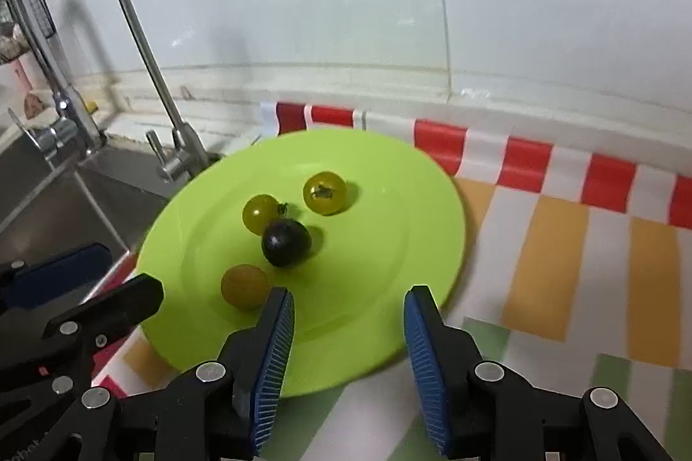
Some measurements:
Is it correct to say that the sink tap at (188, 157) sits nearer to the camera than the dark purple fruit at (284, 241)? No
Advising a photographer using on-camera flash on two matching objects: which risks being underexposed, the dark purple fruit at (284, 241) or the sink tap at (188, 157)? The sink tap
